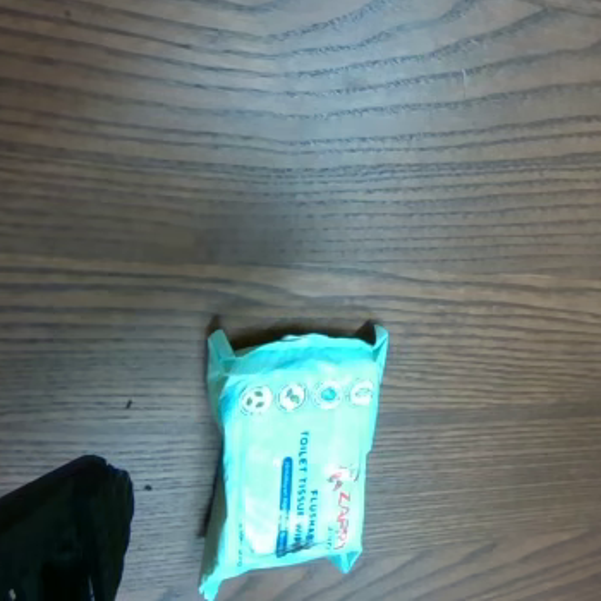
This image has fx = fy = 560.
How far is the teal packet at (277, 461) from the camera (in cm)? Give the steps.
True size ≈ 6.4 cm
Opposite edges: (221, 460), (365, 465)
Apparent size = √((365 − 221)² + (465 − 460)²) = 144 px
Depth = focal length × true size / apparent size = 560 × 6.4 / 144 = 24.9 cm
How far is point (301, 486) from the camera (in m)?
0.24
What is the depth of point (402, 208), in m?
0.24
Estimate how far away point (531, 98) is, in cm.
24.9
